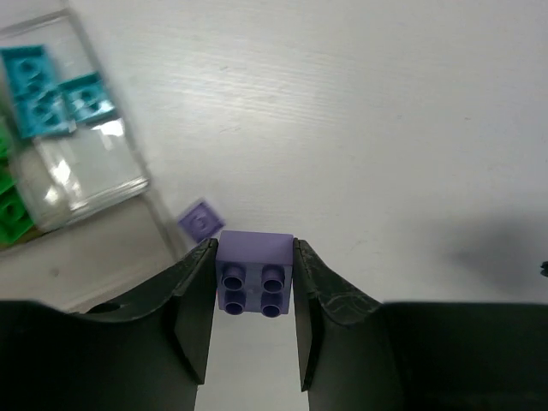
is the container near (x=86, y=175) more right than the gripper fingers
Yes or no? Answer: No
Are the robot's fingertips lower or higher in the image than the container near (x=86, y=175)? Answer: Lower
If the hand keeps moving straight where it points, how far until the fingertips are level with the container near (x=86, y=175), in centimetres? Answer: 12.4 cm
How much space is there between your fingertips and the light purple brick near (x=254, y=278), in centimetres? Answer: 1.5 cm
